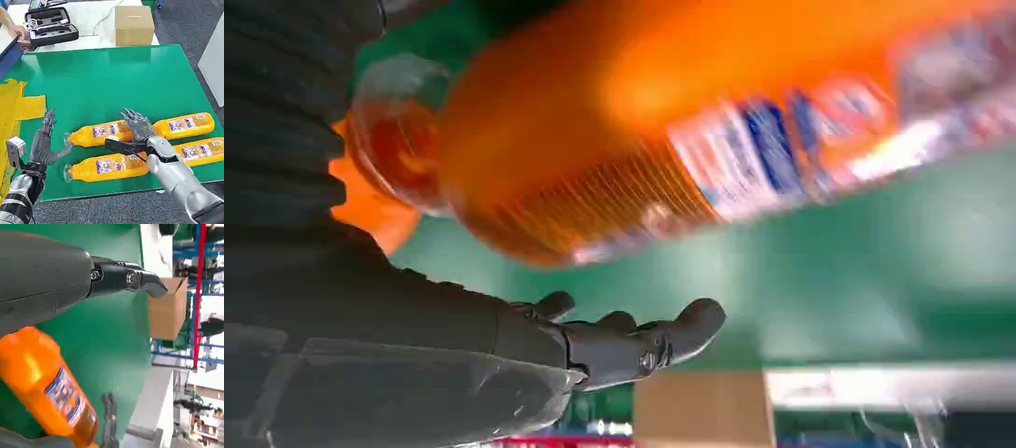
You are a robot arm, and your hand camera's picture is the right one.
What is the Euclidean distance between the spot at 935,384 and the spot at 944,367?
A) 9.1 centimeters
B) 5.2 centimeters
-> B) 5.2 centimeters
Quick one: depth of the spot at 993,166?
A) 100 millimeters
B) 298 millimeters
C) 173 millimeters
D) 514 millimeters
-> C) 173 millimeters
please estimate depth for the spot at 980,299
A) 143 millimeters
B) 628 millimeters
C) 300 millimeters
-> C) 300 millimeters
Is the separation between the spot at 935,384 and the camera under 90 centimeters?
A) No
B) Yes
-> B) Yes
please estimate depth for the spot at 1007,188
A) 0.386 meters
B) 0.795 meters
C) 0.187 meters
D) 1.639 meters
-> C) 0.187 meters
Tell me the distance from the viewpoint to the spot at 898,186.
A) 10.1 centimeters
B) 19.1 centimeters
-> B) 19.1 centimeters
